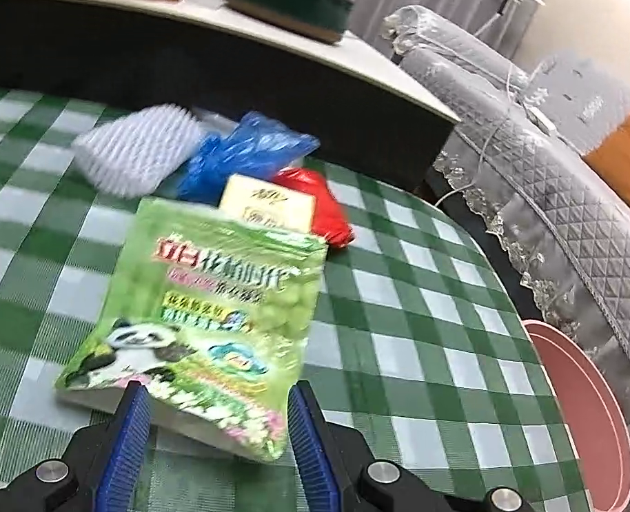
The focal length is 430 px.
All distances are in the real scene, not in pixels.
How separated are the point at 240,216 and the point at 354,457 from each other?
0.16m

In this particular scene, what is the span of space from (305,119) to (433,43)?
153.2cm

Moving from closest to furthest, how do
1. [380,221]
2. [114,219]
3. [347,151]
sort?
[114,219] → [380,221] → [347,151]

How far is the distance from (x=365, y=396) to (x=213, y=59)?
28.5 centimetres

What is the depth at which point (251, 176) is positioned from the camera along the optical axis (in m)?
0.26

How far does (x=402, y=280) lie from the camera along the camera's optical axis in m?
0.32

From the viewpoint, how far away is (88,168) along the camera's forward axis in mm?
235

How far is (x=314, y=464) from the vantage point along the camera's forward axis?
0.09 meters

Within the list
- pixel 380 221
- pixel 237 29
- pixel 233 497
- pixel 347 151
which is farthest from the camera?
pixel 347 151

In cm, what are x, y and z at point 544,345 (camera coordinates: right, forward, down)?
(29.8, 47.5, 10.4)

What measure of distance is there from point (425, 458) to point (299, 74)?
0.31 meters

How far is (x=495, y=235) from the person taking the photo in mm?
996

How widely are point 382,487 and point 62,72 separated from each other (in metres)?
0.38

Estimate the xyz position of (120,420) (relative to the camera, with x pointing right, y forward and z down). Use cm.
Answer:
(-4.5, 8.8, 3.9)

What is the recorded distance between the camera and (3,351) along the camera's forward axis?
0.14 meters

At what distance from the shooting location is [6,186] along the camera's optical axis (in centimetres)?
20.8

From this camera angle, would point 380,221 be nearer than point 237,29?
No

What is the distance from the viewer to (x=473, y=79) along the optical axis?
4.401 feet

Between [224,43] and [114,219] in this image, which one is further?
[224,43]

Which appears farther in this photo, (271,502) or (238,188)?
(238,188)

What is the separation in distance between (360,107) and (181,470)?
1.098 ft

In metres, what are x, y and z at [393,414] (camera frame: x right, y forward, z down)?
(0.044, 0.213, 0.082)

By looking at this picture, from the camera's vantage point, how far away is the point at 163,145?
25.8cm
